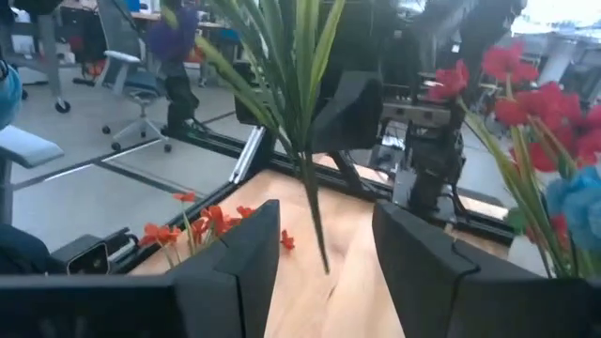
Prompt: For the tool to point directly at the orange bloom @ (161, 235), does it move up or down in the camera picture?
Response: down

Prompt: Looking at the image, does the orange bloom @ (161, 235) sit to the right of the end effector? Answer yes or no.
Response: No.

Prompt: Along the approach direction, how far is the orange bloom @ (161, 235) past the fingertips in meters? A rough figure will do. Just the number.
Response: 0.25

